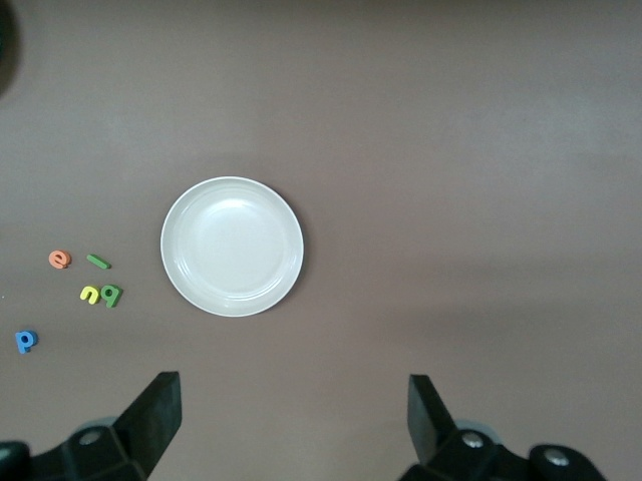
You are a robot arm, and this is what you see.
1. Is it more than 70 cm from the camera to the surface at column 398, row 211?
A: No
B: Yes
A
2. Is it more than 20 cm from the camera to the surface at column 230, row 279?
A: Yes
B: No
A
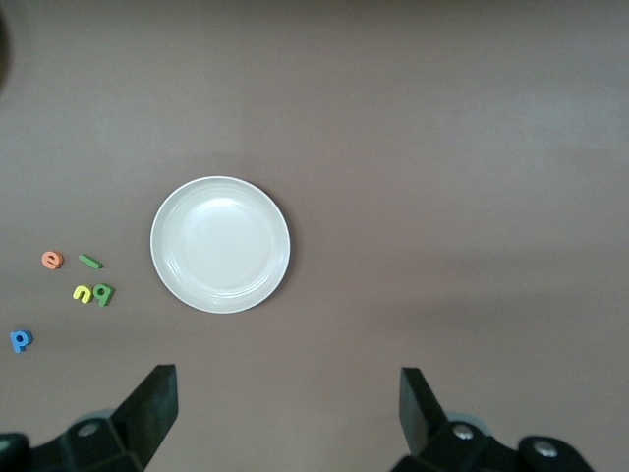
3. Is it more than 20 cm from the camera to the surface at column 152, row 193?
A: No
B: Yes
B
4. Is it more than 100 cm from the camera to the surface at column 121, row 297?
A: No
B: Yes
A
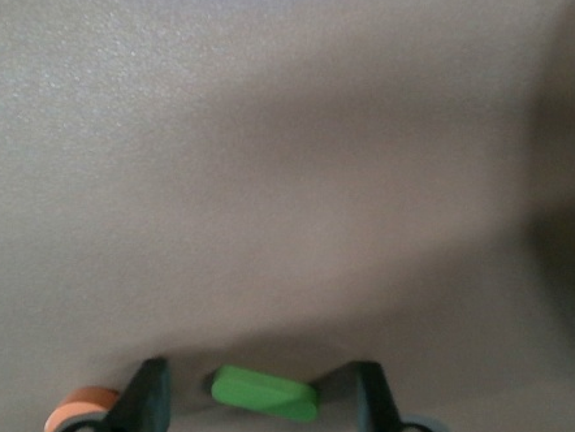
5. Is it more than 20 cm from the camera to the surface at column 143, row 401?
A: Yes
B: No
B
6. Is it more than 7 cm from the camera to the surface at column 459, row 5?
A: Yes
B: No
A
